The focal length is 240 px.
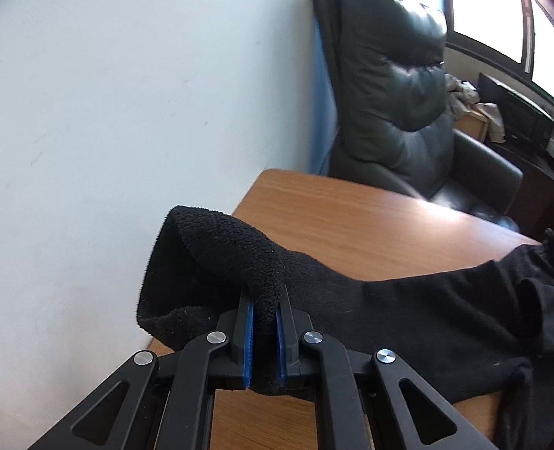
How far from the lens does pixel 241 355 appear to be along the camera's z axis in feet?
0.216

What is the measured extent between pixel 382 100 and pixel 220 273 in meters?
0.655

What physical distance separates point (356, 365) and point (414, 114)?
2.585 feet

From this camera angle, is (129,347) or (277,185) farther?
(277,185)

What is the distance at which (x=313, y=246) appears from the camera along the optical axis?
1.044 feet

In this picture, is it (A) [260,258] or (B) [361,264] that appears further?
(B) [361,264]

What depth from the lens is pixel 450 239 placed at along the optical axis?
296mm

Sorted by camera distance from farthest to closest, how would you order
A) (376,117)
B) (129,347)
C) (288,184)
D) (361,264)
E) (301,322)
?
(376,117), (288,184), (361,264), (129,347), (301,322)

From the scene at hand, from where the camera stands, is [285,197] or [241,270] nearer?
[241,270]

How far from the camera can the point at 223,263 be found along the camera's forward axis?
0.370 ft

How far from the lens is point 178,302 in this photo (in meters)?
0.119

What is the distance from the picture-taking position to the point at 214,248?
0.114 meters

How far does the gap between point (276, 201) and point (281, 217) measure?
3.7 centimetres

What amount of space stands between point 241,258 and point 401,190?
0.595m

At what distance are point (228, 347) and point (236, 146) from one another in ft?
0.957

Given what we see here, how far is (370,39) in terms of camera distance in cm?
45.7

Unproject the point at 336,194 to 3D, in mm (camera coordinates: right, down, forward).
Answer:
(100, -51, 383)

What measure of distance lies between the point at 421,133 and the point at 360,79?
0.292m

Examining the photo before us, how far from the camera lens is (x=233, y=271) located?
0.111 meters

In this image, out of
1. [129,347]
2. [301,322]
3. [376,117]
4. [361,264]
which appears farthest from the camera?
[376,117]

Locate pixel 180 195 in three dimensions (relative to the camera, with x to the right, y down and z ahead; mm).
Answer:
(-103, -33, 238)

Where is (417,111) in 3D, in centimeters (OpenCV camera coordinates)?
(45.5, -36.7, 59.9)

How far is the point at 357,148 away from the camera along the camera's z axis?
636mm
